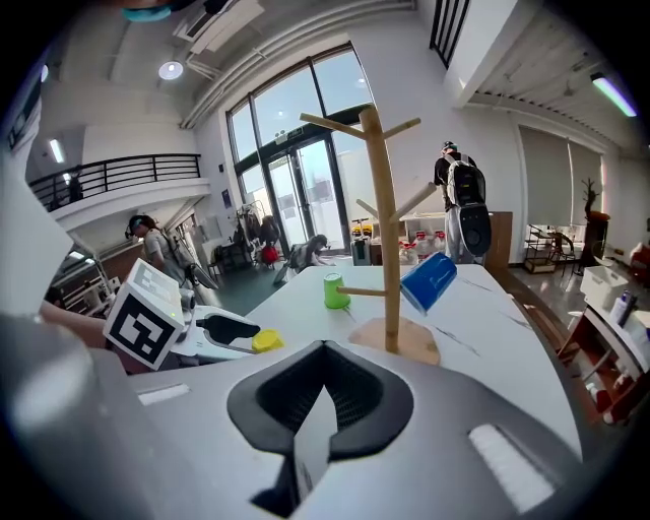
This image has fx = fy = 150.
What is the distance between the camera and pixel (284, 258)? 148 inches
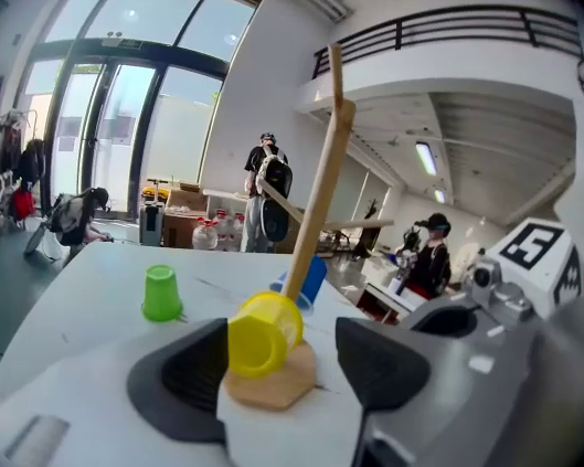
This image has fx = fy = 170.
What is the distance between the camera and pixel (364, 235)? 185 inches
